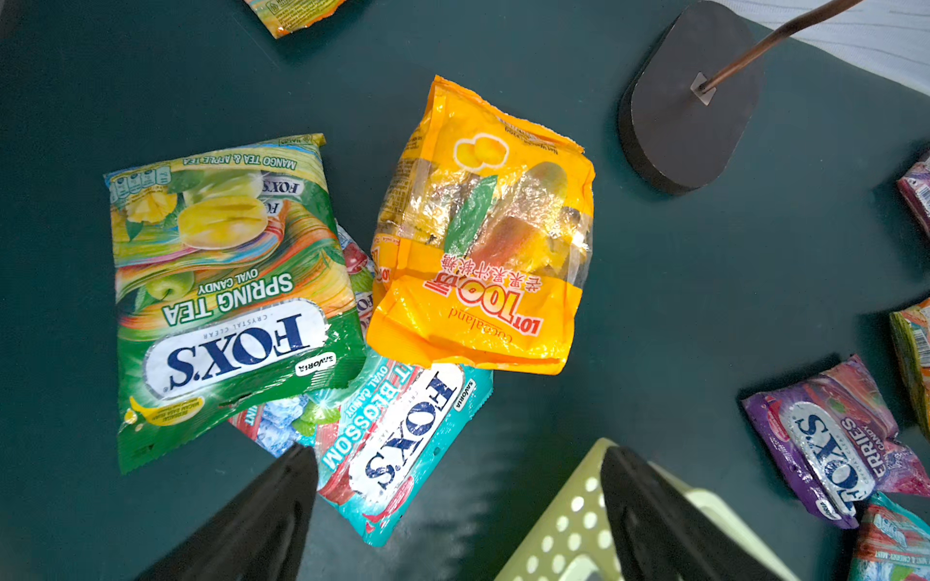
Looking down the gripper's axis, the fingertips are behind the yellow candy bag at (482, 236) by 14 centimetres.
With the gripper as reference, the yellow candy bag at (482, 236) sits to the right.
